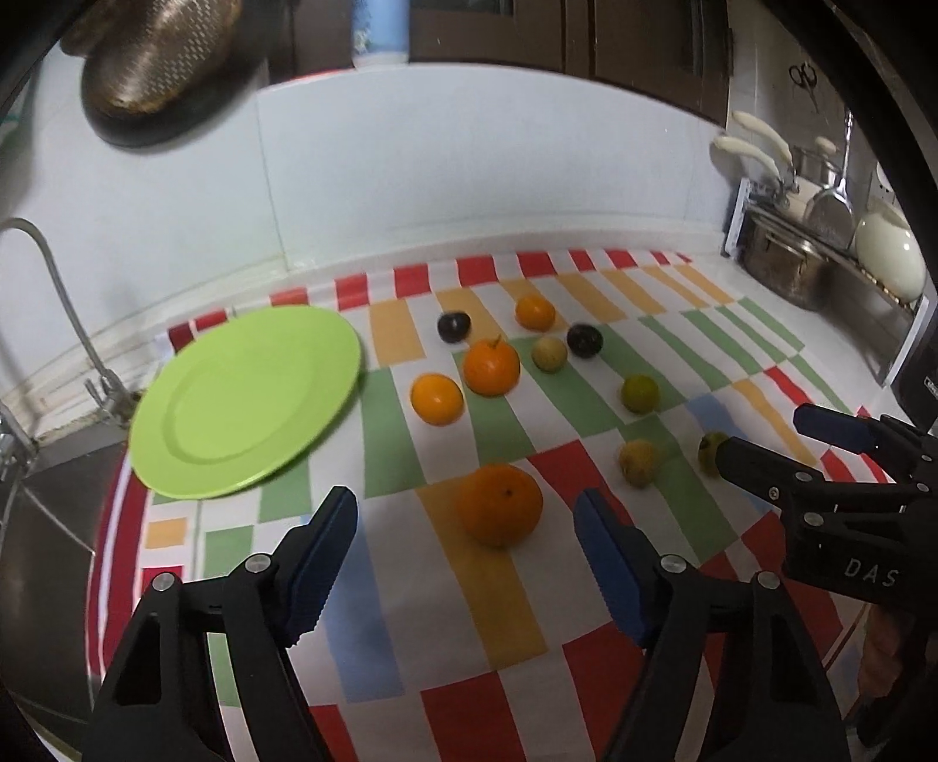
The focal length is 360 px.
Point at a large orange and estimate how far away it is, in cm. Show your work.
Location: (499, 503)
Endpoints: (465, 530), (534, 478)
Size in the image = √((534 − 465)² + (530 − 478)²) = 86 px
Actual size ≈ 4.1 cm
Distance from the camera = focal length × actual size ÷ size in the image = 360 × 4.1 ÷ 86 = 17.2 cm
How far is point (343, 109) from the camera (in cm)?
24.5
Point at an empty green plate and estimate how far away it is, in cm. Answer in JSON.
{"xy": [246, 404], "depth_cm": 24.5}
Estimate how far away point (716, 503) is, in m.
0.180
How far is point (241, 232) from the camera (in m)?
0.289
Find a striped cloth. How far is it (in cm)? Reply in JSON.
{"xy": [516, 691], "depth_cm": 11.9}
